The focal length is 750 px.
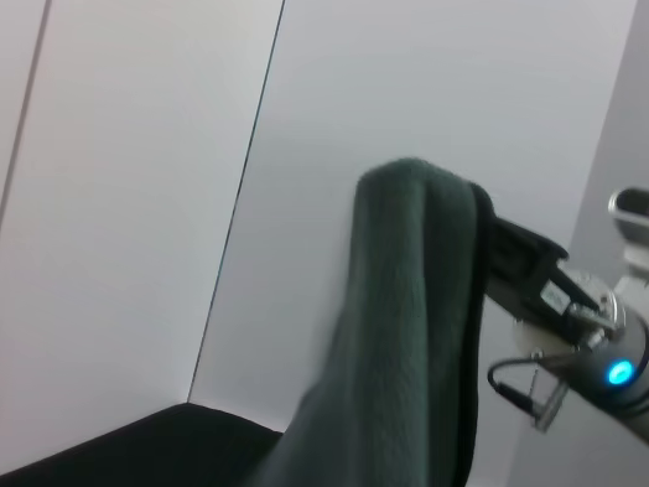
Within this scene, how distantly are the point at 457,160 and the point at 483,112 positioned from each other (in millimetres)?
61

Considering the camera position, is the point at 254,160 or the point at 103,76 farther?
the point at 254,160

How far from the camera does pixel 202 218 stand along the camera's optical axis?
843 millimetres

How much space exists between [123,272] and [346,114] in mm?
326

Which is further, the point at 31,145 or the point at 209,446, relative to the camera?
the point at 209,446

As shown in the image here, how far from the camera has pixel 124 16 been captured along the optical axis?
2.020 feet

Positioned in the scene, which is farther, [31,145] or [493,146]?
[493,146]

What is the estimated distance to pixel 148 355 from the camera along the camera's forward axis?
2.656 feet

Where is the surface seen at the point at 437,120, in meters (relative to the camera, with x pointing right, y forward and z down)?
(0.130, 0.868, -0.140)

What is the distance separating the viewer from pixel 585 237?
88.3 centimetres

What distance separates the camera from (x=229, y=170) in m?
0.878

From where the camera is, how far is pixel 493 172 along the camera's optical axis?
0.860 m

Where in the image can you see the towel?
(399, 383)

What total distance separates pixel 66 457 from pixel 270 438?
0.257 meters

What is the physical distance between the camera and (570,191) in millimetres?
851

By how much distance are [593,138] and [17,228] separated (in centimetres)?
60.5

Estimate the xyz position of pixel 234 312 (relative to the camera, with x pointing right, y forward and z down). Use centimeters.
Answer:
(-10.9, 91.6, 8.5)

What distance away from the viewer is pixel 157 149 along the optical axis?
718mm
